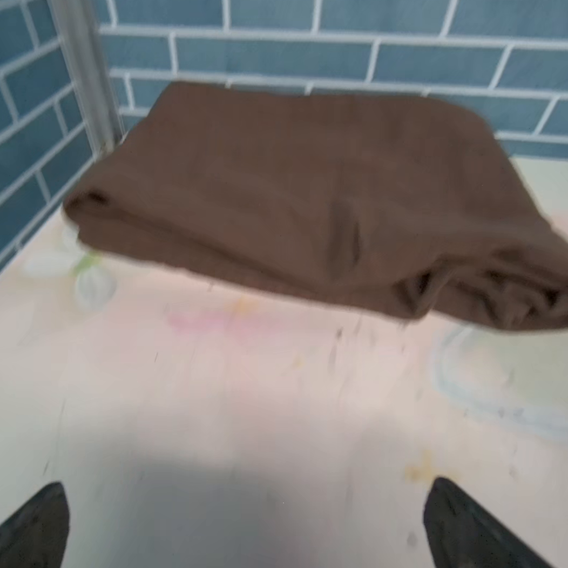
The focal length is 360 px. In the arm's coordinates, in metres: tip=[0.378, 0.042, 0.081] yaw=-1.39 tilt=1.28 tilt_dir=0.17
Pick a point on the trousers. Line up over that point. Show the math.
Trousers: at (301, 201)
Where the gripper would land: (241, 559)
Offset right in the image ≈ 0.043 m
Offset up in the image ≈ 0.192 m
Image right, in the arm's axes = (cos(yaw), sin(yaw)) = (cos(-1.39), sin(-1.39)) = (0.180, -0.984)
Image up, in the arm's axes = (-sin(yaw), cos(yaw)) = (0.984, 0.180)
Move = offset right · image right + offset up · image up = 0.043 · (0.180, -0.984) + 0.192 · (0.984, 0.180) = (0.197, -0.008) m
Goal = tip + move = (0.378, 0.042) + (0.197, -0.008) = (0.575, 0.034) m
Length of the move = √(0.197² + (-0.008)²) = 0.197 m
Lined up before the move (within 0.02 m)? 0.197 ≥ 0.02, so no
